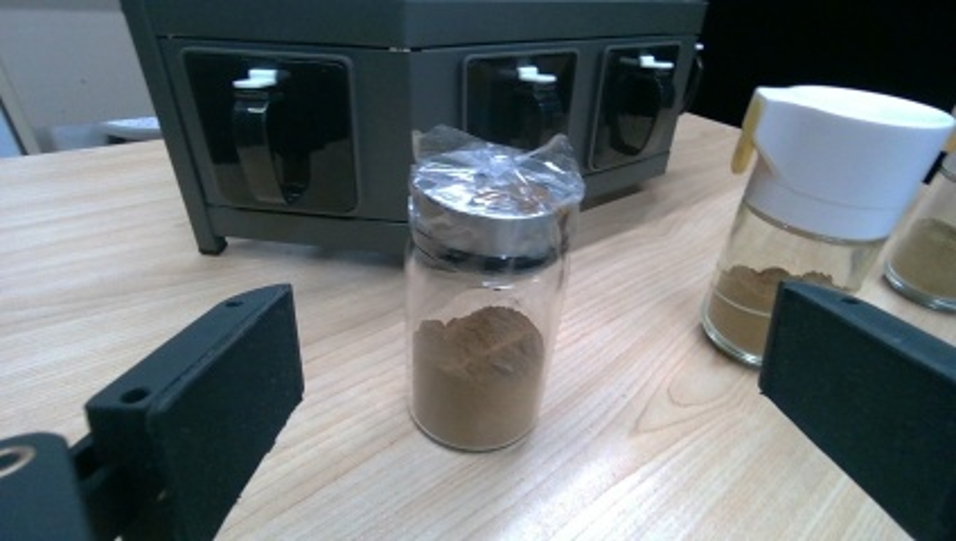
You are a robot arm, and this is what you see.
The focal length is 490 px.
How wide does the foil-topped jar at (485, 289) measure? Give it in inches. Something like 2.2 inches.
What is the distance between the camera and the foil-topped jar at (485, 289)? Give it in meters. Around 0.161 meters.
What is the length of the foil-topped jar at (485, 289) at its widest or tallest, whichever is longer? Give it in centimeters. around 12.1 centimeters
